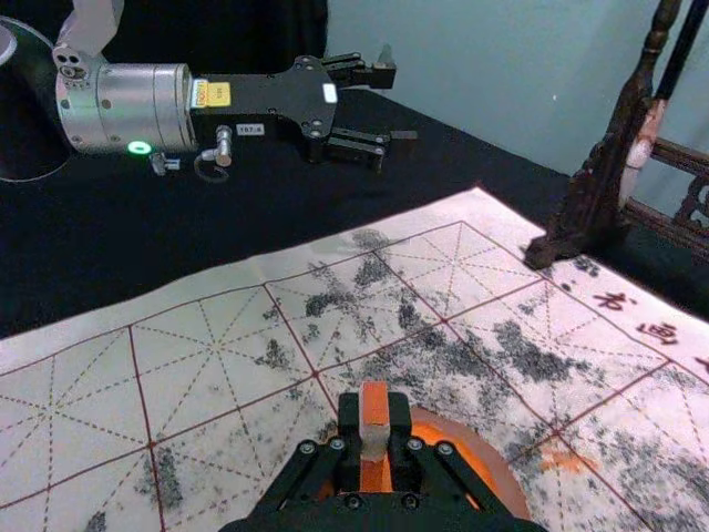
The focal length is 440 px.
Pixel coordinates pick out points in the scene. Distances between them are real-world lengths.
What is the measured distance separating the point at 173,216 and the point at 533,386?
34.6 centimetres

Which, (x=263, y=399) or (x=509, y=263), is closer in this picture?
(x=263, y=399)

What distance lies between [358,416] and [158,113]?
22.4 centimetres

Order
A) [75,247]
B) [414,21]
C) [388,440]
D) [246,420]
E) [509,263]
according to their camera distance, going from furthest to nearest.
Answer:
[414,21], [75,247], [509,263], [246,420], [388,440]

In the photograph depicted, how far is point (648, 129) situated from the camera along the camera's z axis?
0.271m

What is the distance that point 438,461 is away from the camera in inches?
5.08

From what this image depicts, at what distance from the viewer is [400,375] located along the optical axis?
0.269 meters

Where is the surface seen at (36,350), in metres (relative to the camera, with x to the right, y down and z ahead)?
(-0.212, 0.057, 0.290)

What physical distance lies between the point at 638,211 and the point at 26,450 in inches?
16.07

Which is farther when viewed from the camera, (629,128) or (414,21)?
(414,21)

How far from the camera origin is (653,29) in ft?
0.865

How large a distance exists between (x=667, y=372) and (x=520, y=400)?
0.309ft

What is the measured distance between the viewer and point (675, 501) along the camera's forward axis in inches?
8.01

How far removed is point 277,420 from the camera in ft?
0.805

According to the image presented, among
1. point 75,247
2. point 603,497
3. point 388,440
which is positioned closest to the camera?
point 388,440

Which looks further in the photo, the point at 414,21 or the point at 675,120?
the point at 414,21

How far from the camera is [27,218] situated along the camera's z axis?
0.422 m

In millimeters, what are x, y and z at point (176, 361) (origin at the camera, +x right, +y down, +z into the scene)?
(-113, 62, 280)

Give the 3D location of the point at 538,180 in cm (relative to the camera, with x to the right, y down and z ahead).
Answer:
(20.2, -9.3, 46.8)

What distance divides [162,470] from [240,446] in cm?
4.1

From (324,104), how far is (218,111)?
2.67 inches

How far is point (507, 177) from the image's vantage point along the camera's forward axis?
0.476 m

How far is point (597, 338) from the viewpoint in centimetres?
28.7
